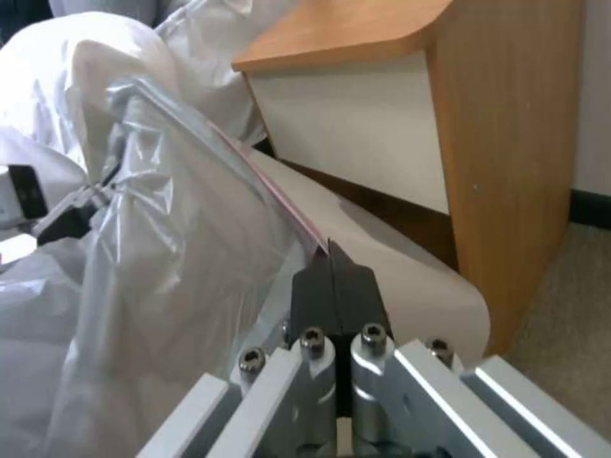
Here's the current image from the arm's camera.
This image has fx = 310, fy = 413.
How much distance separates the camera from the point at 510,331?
Maybe 50.8 centimeters.
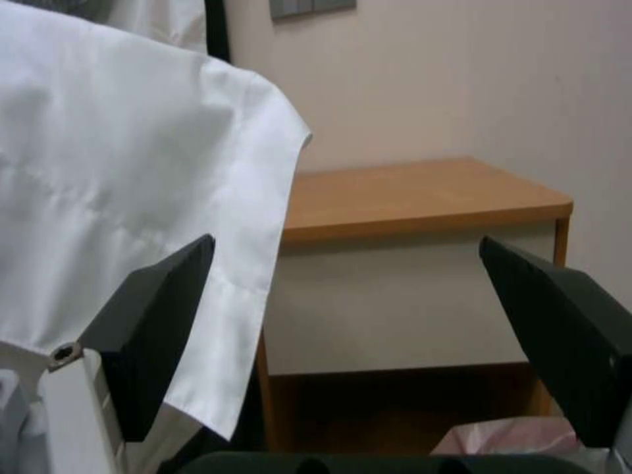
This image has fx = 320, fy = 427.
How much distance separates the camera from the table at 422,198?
Maybe 41.2 centimeters.
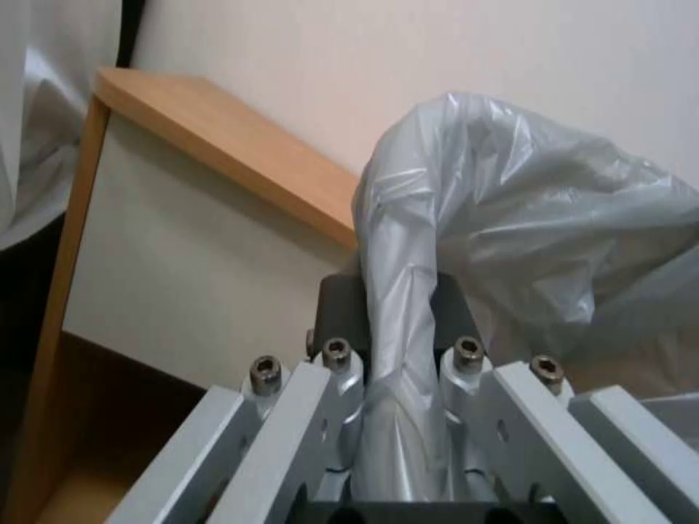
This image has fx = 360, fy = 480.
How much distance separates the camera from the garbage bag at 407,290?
Maybe 10.3 centimeters.
